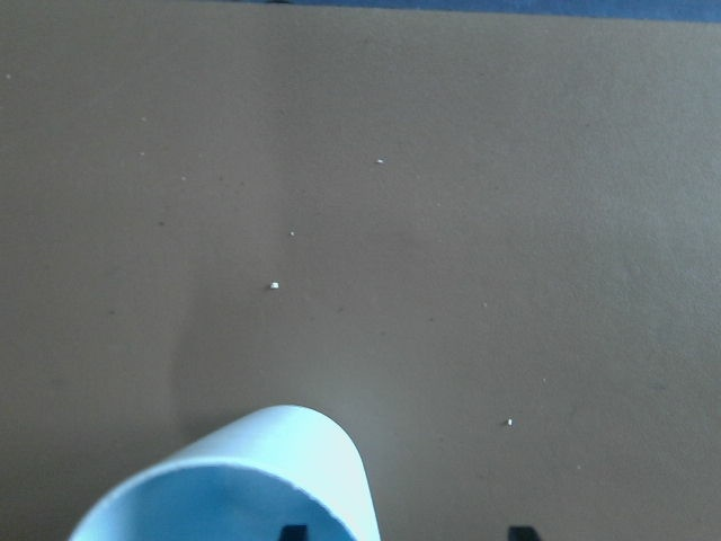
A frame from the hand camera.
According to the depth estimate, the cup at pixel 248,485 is 19.6 cm from the camera.
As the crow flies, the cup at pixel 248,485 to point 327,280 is 8.3 cm.
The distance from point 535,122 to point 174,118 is 13.6 cm.
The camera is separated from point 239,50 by 19.7 cm.
